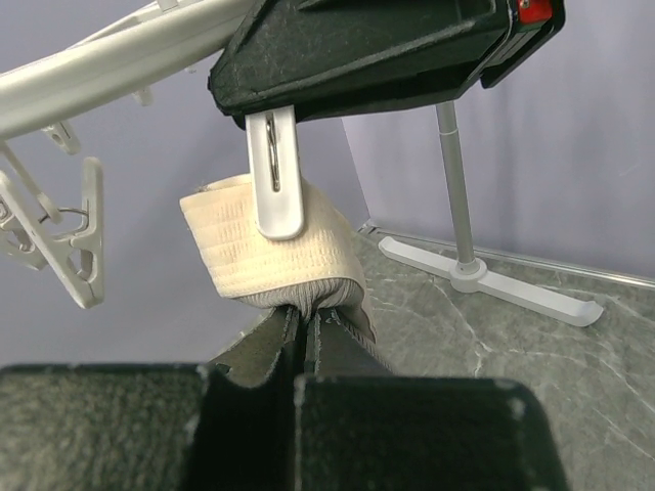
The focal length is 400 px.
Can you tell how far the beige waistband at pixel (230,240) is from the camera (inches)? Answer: 4.8in
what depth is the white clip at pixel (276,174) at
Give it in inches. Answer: 4.8in
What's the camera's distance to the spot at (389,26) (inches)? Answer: 4.2in
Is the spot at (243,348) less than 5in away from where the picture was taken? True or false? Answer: True
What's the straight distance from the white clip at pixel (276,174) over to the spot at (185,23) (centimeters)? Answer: 4.8cm
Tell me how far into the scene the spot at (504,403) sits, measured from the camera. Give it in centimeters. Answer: 3.2cm
